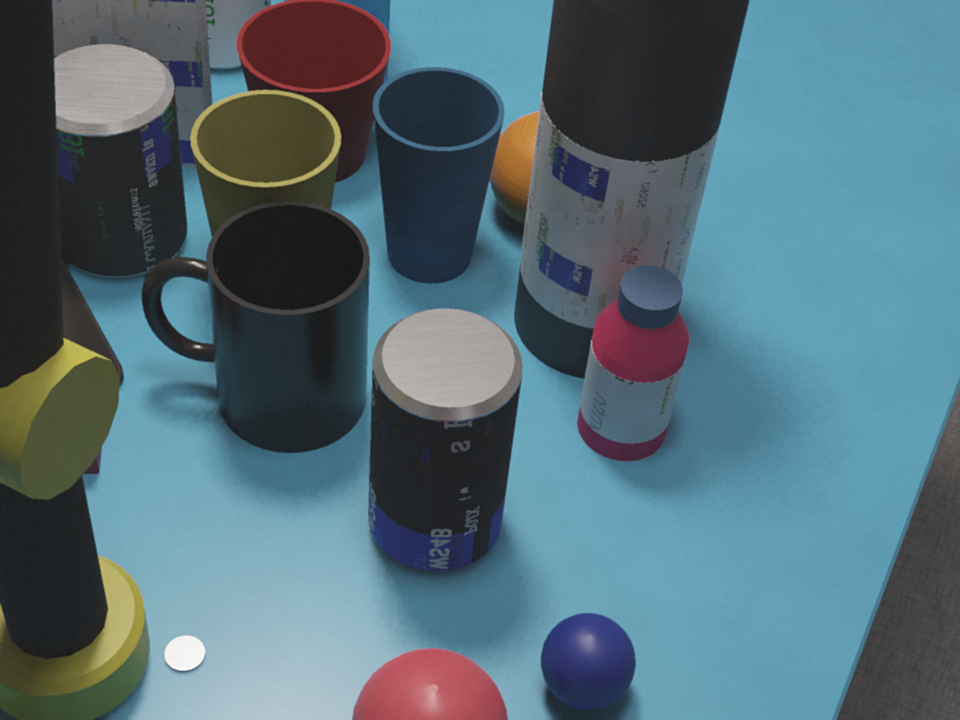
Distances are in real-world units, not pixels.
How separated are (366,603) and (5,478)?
230 millimetres

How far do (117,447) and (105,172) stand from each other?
14.3 centimetres

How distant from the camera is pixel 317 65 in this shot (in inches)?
37.01

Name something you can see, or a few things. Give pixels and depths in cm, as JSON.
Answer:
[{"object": "can", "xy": [118, 161], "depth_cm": 79.7}]

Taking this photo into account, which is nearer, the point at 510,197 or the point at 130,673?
the point at 130,673

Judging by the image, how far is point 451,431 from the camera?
2.176 feet

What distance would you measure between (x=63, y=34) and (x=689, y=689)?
1.596ft

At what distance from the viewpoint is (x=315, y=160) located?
82.1 centimetres

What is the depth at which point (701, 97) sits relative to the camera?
70.4 centimetres

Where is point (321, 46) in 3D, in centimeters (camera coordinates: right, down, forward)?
(-9.5, -18.9, 93.2)

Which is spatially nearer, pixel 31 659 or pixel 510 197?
pixel 31 659

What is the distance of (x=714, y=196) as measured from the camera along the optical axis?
945 mm

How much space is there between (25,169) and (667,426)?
40.8cm

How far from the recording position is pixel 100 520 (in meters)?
0.753

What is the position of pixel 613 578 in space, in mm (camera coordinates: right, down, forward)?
(65, 106, 752)

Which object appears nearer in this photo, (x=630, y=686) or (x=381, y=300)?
(x=630, y=686)

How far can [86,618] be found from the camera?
65.3 centimetres

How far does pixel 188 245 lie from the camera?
2.902ft
